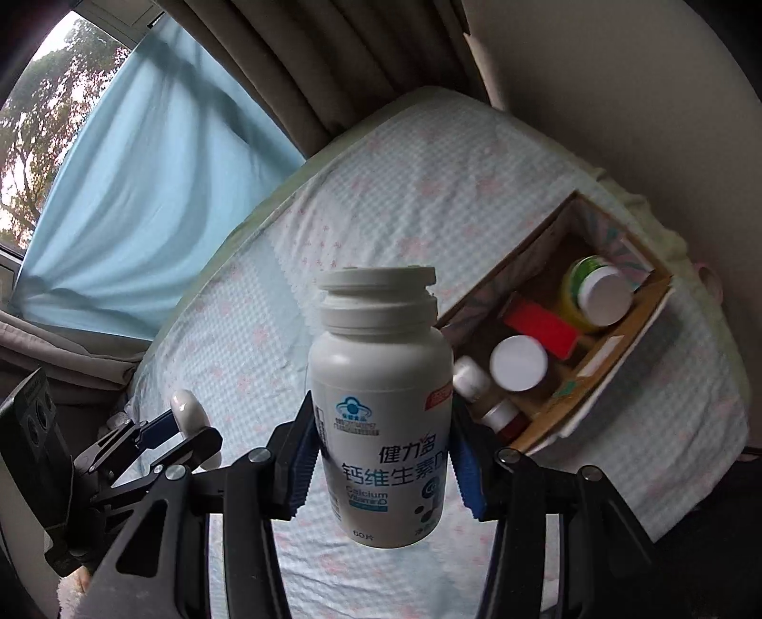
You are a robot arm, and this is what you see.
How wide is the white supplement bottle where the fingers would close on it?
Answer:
about 0.042m
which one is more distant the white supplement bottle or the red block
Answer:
the red block
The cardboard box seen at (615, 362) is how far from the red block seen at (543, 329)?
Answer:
about 0.107m
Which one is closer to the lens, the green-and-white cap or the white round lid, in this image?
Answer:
the green-and-white cap
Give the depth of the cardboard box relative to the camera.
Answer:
about 0.225m
